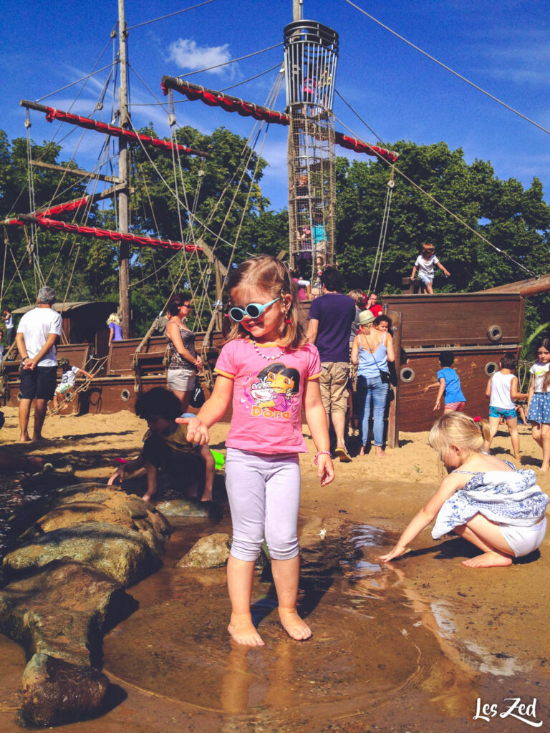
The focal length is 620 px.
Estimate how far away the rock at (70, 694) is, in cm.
219.3
